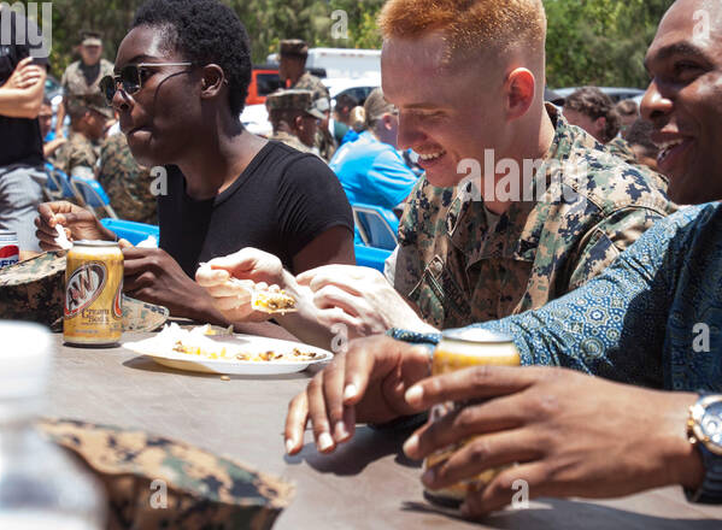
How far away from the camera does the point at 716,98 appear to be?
1.85 m

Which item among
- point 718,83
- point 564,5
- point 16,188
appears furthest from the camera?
point 564,5

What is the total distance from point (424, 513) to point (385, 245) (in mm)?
4434

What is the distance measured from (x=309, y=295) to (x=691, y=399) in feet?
4.40

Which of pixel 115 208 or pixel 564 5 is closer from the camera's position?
pixel 115 208

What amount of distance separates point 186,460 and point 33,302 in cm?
172

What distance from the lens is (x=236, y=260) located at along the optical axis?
295 cm

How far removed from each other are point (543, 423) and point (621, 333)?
0.79m

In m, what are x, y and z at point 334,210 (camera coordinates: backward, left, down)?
(-3.67, 0.08, -0.17)

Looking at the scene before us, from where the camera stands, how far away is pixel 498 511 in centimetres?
147

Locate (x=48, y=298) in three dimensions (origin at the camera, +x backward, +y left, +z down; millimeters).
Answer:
(-2782, 682, 72)

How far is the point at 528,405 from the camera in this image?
54.7 inches

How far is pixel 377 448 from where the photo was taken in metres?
1.83

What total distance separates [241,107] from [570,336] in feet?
6.87

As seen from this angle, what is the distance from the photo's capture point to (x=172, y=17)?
3749 millimetres

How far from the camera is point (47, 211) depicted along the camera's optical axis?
3568mm

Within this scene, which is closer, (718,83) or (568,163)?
(718,83)

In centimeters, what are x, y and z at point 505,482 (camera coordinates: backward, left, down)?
(-140, -17, 25)

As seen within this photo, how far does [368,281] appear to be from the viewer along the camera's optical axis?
2628 mm

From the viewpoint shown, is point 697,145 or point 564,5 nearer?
point 697,145

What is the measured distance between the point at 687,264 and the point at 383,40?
1.19 meters

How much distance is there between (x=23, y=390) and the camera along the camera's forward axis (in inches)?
32.0

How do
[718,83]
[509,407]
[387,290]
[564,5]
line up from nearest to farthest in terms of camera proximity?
[509,407], [718,83], [387,290], [564,5]
